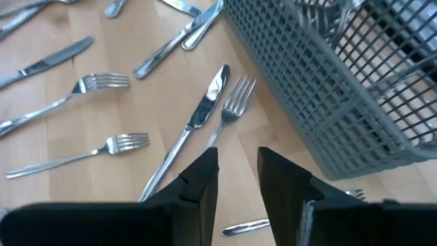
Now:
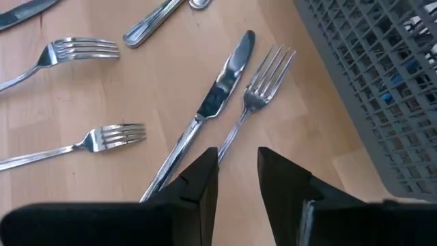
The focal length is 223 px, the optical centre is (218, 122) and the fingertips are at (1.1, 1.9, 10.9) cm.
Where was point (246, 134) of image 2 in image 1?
[224, 140]
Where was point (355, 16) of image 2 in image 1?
[287, 57]
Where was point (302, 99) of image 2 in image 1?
[264, 113]
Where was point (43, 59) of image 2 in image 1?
[75, 89]
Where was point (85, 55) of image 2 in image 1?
[105, 85]
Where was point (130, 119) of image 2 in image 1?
[138, 131]
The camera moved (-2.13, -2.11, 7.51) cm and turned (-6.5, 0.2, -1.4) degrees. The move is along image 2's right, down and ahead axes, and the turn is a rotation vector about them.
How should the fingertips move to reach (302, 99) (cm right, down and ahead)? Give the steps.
In image 1: (264, 113)
Lens distortion: small
With the camera's turn undone = (264, 113) rotated by (6.5, -0.2, 1.4) degrees = (264, 89)
Parallax in x = 264 - 302 = -38 px
Pixels from centre = 264 - 218 = 46 px
Depth = (focal length × move right - pixels from centre × move ahead) / parallax = (223 × (-2.13) - 46 × 7.51) / (-38) = (-474.99 - 345.46) / (-38) = -820.45 / (-38) = 21.6 cm
Right of the camera = (x - centre x) × depth / focal length = (302 - 218) × 21.6 / 223 = 8.1 cm
Down from the camera = (y - centre y) × depth / focal length = (99 - 122) × 21.6 / 223 = -2.2 cm
Offset = (right, down, depth) - fingertips = (8.1, -2.2, 21.6) - (1.1, 1.9, 10.9) = (7.0, -4.1, 10.7) cm
Between the fingers? no
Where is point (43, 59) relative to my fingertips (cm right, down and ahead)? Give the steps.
In image 1: (75, 89)
Lens distortion: small
With the camera's turn undone = (75, 89) rotated by (6.5, -0.2, 1.4) degrees = (72, 59)
Parallax in x = 72 - 43 = 29 px
Pixels from centre = 72 - 218 = -146 px
Depth = (focal length × move right - pixels from centre × move ahead) / parallax = (223 × (-2.13) - (-146) × 7.51) / 29 = (-474.99 - (-1096.46)) / 29 = 621.47 / 29 = 21.4 cm
Right of the camera ≈ -17.0 cm
Down from the camera ≈ -6.1 cm
Offset = (right, down, depth) - fingertips = (-17.0, -6.1, 21.4) - (1.1, 1.9, 10.9) = (-18.1, -8.0, 10.5) cm
Between the fingers? no
